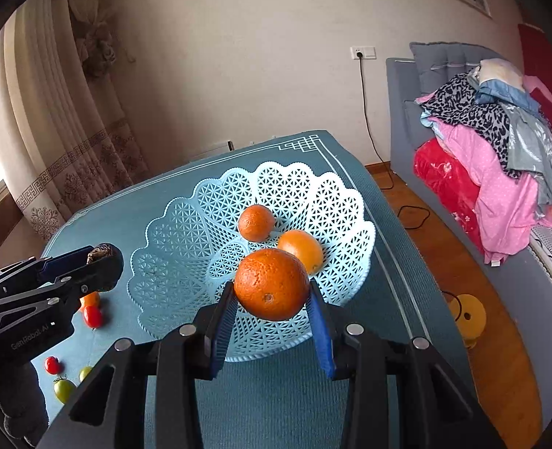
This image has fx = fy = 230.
[request] Estimate the distance from the camera to the point at (164, 187).
a: 42 cm
b: 66 cm
[reply] a: 42 cm
[request] does the point at (335, 234) sit further than 33 cm away from the lens
a: No
b: Yes
[reply] a: No
[request] What distance separates the point at (292, 72) from the camera?
a: 267 cm
b: 172 cm
c: 111 cm
[reply] c: 111 cm
[request] The point at (300, 92) is how far from the point at (164, 187)?
a: 213 cm
b: 112 cm
c: 59 cm
[reply] b: 112 cm
